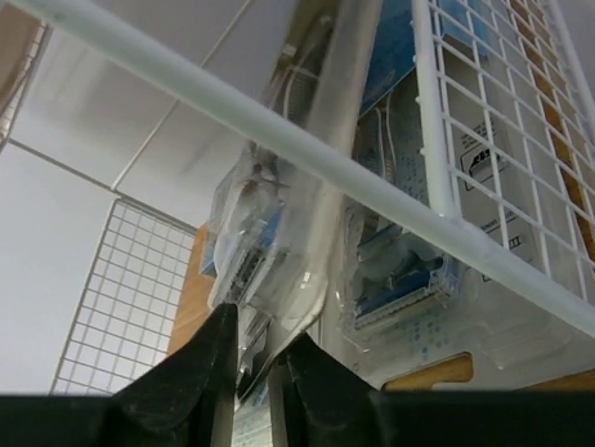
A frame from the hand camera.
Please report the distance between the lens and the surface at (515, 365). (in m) 0.129 m.
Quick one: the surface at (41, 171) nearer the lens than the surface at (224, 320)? No.
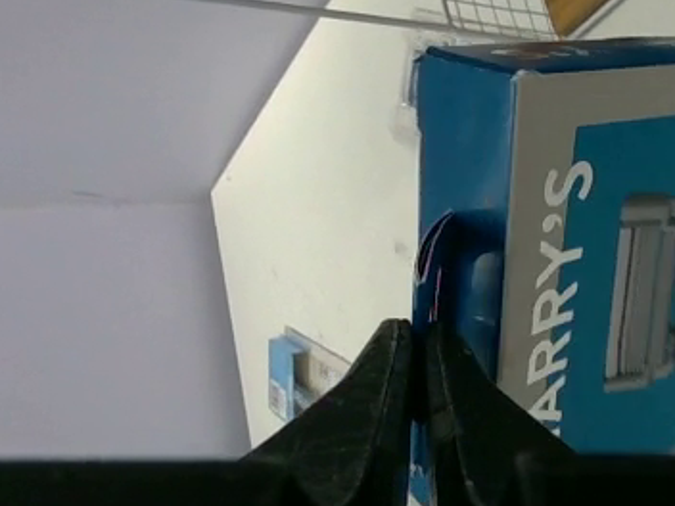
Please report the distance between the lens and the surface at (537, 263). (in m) 0.141 m.
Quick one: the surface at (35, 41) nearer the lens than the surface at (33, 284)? Yes.
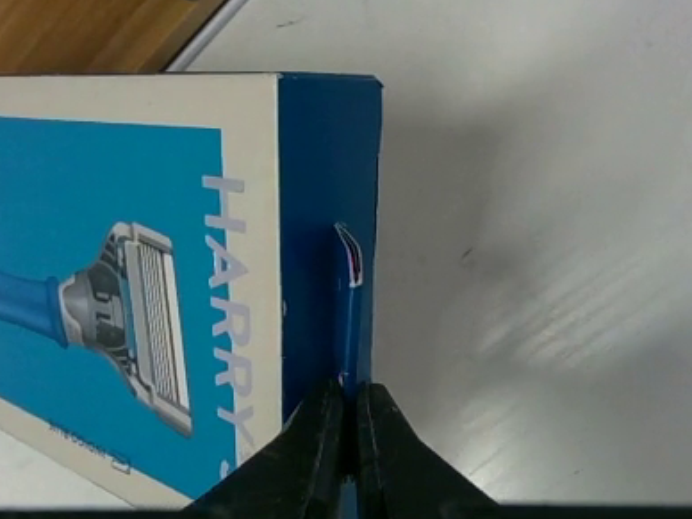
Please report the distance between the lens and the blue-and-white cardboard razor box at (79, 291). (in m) 0.169 m.
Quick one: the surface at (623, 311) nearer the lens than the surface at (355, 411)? No.
